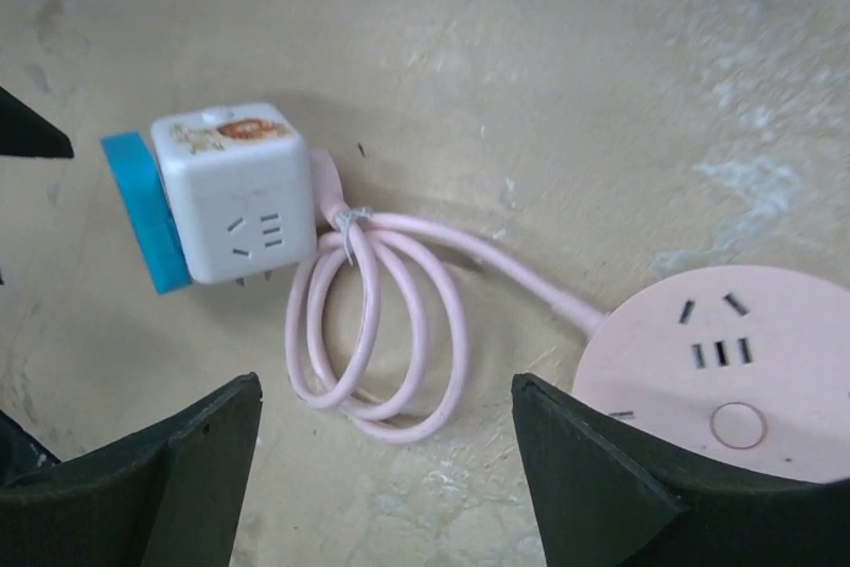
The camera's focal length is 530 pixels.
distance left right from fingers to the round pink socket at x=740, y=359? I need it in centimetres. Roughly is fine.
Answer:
11 to the right
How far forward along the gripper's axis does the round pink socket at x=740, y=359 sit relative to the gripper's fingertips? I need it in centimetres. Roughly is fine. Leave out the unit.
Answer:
1
